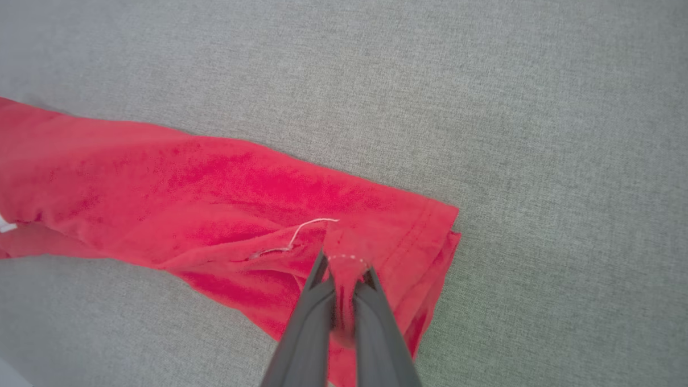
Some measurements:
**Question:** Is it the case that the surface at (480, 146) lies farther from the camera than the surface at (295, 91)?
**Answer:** No

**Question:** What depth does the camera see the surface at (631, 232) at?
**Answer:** 15.1 centimetres

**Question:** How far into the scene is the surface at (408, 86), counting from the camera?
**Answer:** 19.4 centimetres

